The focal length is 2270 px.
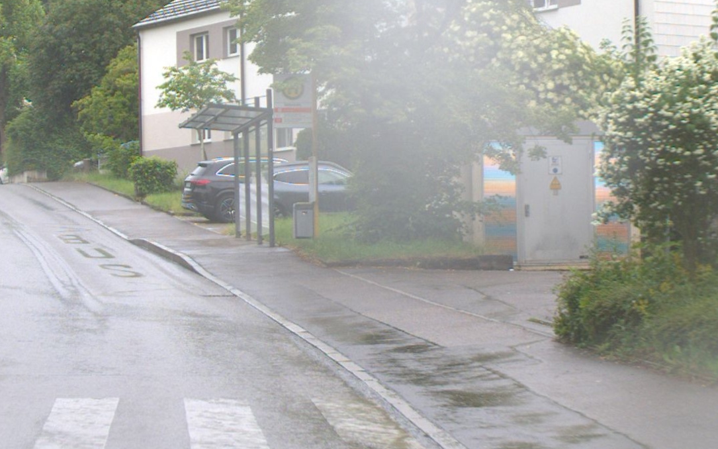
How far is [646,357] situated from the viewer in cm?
1955

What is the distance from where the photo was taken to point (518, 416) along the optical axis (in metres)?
15.9

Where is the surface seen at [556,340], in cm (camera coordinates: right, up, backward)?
(189, -111, -2186)

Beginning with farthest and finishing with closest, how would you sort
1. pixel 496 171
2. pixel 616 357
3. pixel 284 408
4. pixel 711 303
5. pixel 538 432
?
pixel 496 171 > pixel 616 357 > pixel 711 303 > pixel 284 408 > pixel 538 432

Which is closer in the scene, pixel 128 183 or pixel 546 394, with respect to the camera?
pixel 546 394

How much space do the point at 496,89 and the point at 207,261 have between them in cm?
597

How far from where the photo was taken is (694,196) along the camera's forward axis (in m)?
19.5

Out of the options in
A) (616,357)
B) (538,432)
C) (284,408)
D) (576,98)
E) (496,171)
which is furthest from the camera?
(576,98)

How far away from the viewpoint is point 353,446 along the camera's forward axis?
46.5 ft

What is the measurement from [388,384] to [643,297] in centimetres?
292

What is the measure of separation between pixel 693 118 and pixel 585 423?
4.80 meters

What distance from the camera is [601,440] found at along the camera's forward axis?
1453 centimetres

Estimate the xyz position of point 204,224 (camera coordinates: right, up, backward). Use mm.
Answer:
(-3679, 11, -53815)

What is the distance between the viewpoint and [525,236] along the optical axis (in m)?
42.8

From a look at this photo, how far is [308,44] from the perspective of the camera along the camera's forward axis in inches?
1603

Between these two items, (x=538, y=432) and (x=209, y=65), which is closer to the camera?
(x=538, y=432)

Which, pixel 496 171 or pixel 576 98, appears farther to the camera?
pixel 576 98

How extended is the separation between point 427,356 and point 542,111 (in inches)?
781

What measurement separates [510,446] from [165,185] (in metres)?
56.8

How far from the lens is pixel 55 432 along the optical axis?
14.9 meters

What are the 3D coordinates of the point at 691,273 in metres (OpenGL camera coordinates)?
(2.93, -0.43, -20.15)

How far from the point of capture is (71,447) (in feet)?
46.5

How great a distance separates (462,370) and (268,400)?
2.74m
